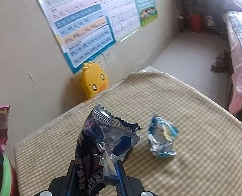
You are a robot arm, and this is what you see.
1. Measured from the camera, is the dark blue snack wrapper at column 95, row 148 farther than the surface at column 11, row 182? Reply YES or NO.
NO
2. Please give distance of the beige checked cloth at column 212, row 172 from the light blue crumpled wrapper at column 162, row 139. Measure in millimeters. Answer in a sentence.
The direct distance between the beige checked cloth at column 212, row 172 and the light blue crumpled wrapper at column 162, row 139 works out to 125mm.
3. Would you say the beige checked cloth at column 212, row 172 sits under 160mm away from the camera? Reply YES or NO.
NO
4. Which is at a greater distance from the camera, the light blue crumpled wrapper at column 162, row 139 or the surface at column 78, row 34? Answer in a sentence.
Between the light blue crumpled wrapper at column 162, row 139 and the surface at column 78, row 34, the greater distance from the camera belongs to the surface at column 78, row 34.
5. What depth does the camera see the surface at column 167, row 6 at (millimeters)? Answer in a sentence.
From where the picture was taken, the surface at column 167, row 6 is about 1646mm away.
6. how far is it the surface at column 167, row 6 to the dark blue snack wrapper at column 95, row 148
Measure in millimeters. Answer in a sentence.
A string stretched from the surface at column 167, row 6 to the dark blue snack wrapper at column 95, row 148 would measure 2030mm.
